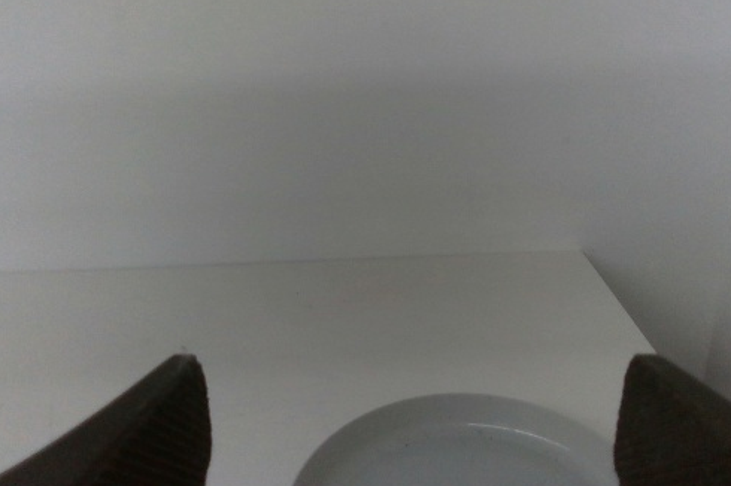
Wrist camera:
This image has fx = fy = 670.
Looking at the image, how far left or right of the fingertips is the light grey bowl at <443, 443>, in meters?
0.033 m to the right
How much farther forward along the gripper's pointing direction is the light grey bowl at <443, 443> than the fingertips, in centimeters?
23.1 cm
